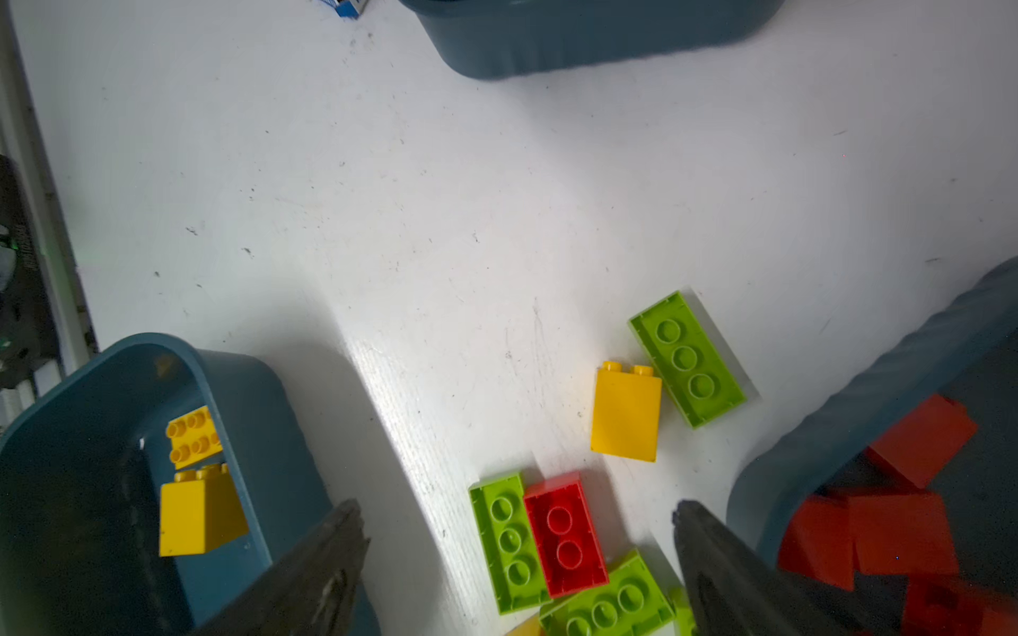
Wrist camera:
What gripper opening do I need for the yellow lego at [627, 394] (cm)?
~3.1 centimetres
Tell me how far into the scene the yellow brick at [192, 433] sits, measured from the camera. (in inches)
~9.6 inches
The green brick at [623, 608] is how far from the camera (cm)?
~18.5 centimetres
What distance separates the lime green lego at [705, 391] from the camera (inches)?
~7.6 inches
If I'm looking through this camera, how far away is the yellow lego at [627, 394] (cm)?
~17.9 centimetres
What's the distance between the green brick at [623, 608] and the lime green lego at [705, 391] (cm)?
~11.4 centimetres
